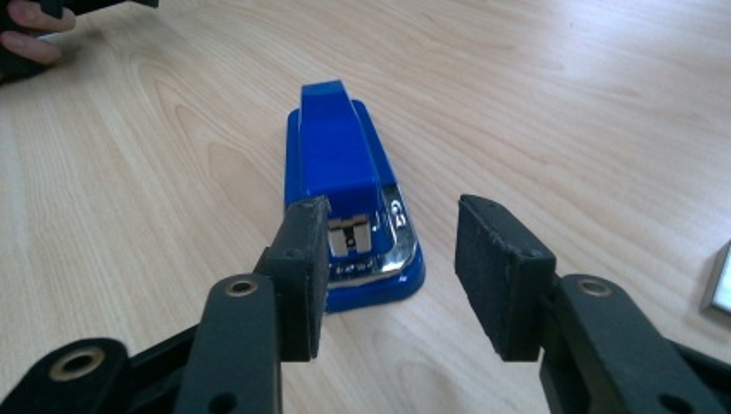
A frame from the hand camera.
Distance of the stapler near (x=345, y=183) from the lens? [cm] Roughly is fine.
11 centimeters
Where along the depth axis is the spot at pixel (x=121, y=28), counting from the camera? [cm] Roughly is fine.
37 centimeters
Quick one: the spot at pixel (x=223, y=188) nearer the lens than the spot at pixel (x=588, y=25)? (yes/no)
yes
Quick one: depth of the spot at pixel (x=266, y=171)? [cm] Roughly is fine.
21 centimeters
